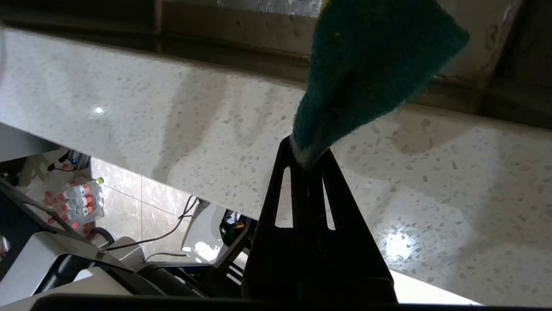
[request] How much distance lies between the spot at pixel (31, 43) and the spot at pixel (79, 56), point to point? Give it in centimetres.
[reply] About 6.2 centimetres
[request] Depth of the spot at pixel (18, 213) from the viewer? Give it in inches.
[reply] About 14.9 inches
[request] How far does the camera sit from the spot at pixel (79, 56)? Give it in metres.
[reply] About 0.229 metres
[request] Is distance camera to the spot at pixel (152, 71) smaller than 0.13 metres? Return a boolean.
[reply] False
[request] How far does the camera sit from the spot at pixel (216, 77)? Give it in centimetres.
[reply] About 18.5 centimetres
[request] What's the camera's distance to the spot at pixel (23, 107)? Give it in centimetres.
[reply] About 27.8 centimetres
